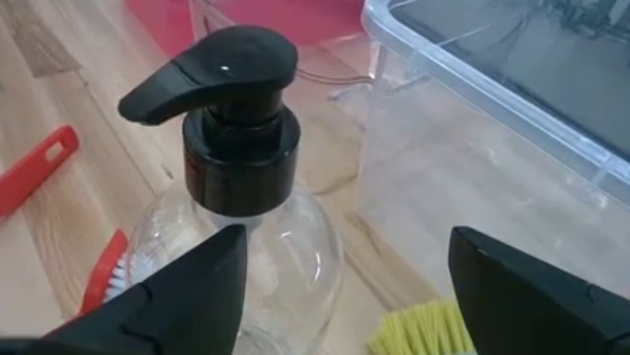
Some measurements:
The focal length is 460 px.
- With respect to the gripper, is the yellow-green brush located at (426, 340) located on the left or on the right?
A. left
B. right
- B
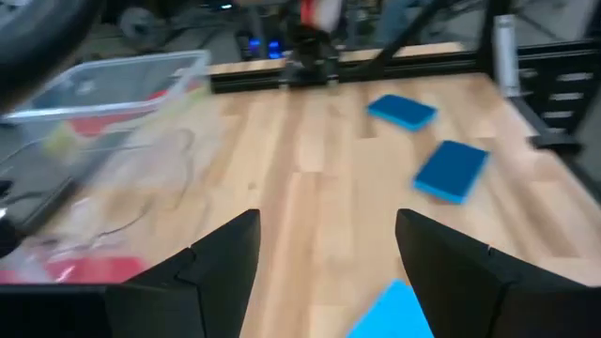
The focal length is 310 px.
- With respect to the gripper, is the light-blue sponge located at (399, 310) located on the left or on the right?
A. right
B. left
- A
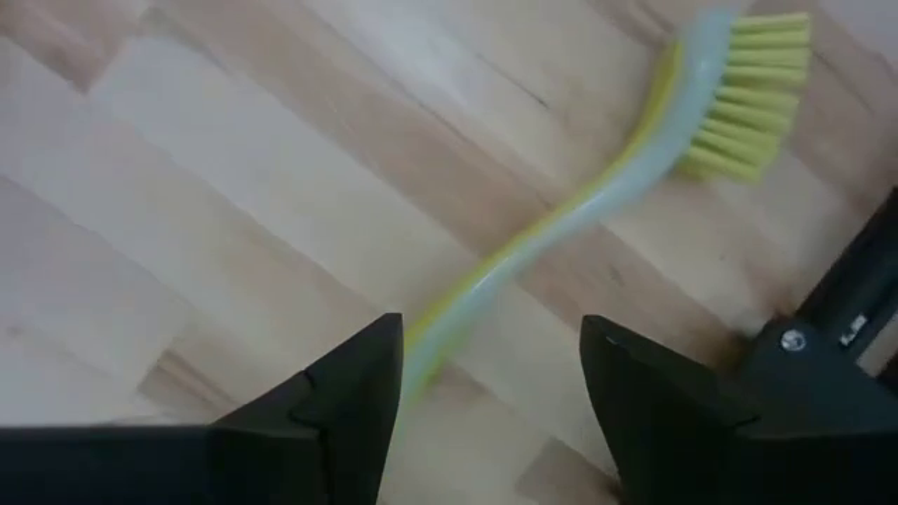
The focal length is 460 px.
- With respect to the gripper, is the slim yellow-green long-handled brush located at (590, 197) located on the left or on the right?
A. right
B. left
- A
